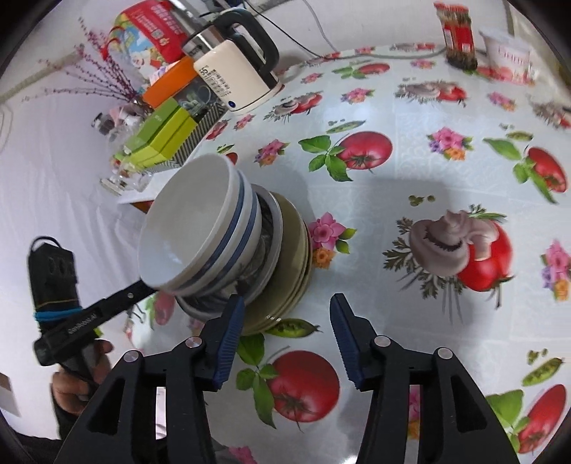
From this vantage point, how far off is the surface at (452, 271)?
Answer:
0.134 metres
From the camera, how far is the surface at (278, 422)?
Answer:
0.147 metres
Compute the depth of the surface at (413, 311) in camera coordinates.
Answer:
0.140 metres
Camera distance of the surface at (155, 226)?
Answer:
0.174 metres
